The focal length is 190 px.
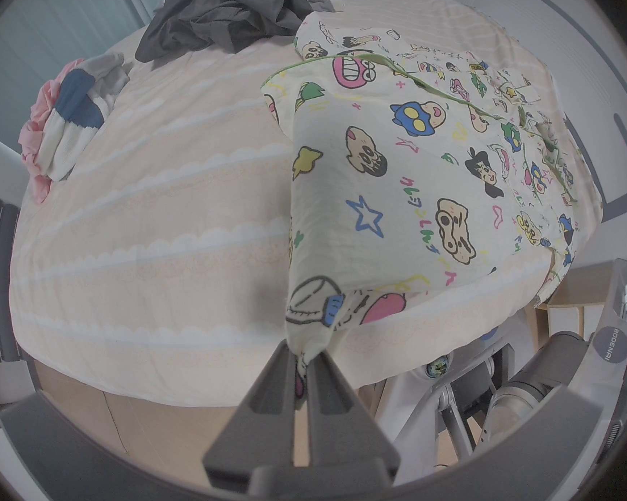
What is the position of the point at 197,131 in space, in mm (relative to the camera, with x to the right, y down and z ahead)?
(-124, -130, 158)

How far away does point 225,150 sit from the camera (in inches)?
6.04

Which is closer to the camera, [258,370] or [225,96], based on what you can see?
[258,370]

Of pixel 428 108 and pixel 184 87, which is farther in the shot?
pixel 184 87

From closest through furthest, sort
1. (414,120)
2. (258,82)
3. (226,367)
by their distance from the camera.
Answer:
(226,367) < (414,120) < (258,82)

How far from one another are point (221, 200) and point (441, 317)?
21.0cm

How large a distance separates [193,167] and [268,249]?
0.114 metres

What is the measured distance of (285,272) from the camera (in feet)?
0.446

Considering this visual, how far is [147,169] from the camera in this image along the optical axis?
14.9 centimetres

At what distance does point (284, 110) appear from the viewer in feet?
0.503

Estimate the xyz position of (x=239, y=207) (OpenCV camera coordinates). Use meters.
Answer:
(-0.061, -0.035, 0.143)

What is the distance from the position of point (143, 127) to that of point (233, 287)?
0.254m

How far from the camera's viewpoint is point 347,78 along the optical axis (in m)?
0.137

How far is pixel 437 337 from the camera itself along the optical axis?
0.444 ft

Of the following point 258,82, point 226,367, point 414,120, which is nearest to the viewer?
point 226,367

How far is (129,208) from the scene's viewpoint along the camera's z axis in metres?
0.140

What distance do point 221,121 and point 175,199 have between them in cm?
9.8

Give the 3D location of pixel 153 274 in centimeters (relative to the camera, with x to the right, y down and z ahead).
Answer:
(-14.0, 2.2, 13.0)

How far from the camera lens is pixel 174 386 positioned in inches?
4.67

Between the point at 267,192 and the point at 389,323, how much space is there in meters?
0.142

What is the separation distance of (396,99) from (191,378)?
0.317m

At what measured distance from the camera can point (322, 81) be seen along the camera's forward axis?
140 mm

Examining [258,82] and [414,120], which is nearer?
[414,120]
